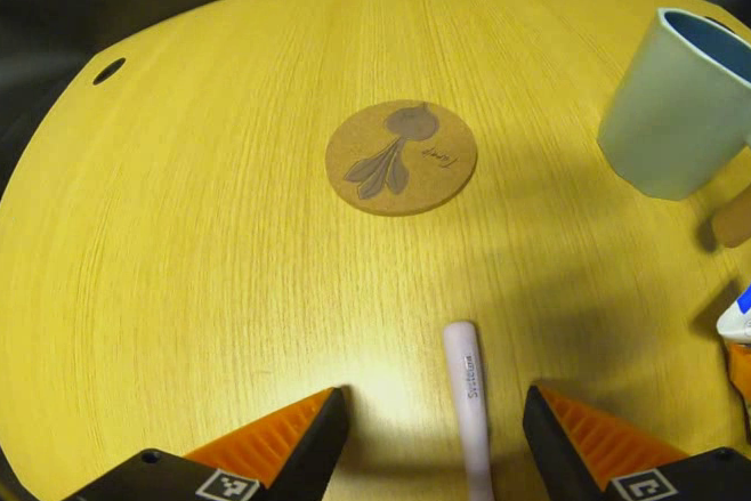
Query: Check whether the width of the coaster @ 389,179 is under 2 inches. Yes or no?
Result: No.
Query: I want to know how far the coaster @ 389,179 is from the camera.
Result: Looks like 6.4 inches.
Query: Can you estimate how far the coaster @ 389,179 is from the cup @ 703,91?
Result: approx 5.6 inches
